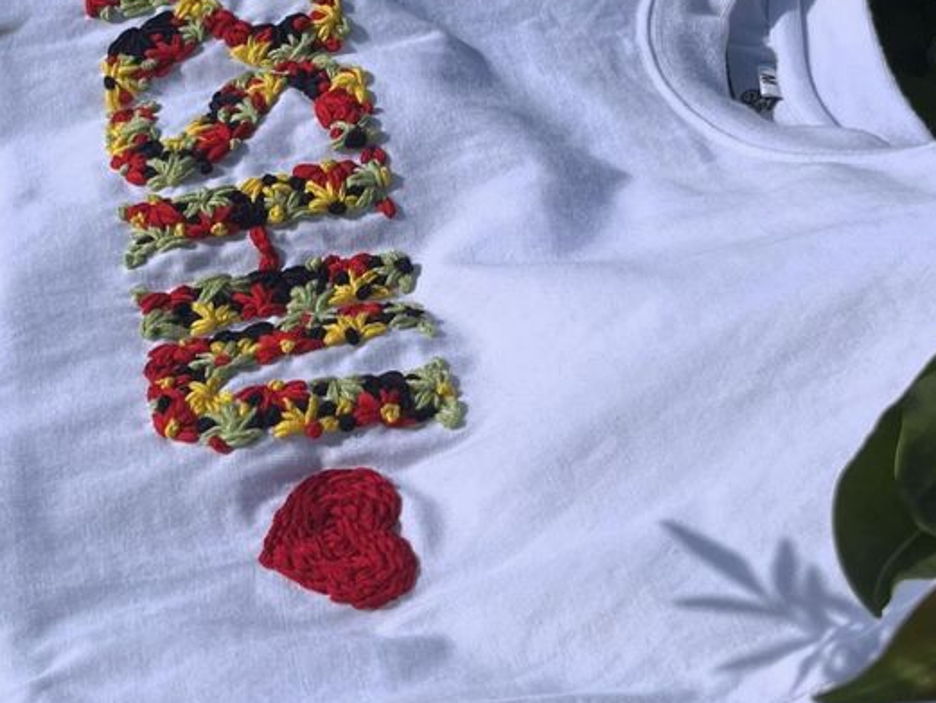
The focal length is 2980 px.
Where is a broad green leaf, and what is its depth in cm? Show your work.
Location: (877, 518)
Opposite edges: (877, 614), (888, 407)
Size in pixels = √((888 - 877)² + (614 - 407)²) = 207 px
Real size ≈ 5.5 cm
Distance = focal length · real size / size in pixels = 2980 · 5.5 / 207 = 79.2 cm
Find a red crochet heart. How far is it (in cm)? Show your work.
Location: (342, 538)
Opposite edges: (281, 506), (417, 576)
Size in pixels = √((417 - 281)² + (576 - 506)²) = 153 px
Real size ≈ 4.7 cm
Distance = focal length · real size / size in pixels = 2980 · 4.7 / 153 = 91.5 cm
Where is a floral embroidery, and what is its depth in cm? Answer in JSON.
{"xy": [254, 202], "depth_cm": 101.4}
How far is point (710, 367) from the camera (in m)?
0.903
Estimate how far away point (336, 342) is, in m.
0.973
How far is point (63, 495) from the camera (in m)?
0.923
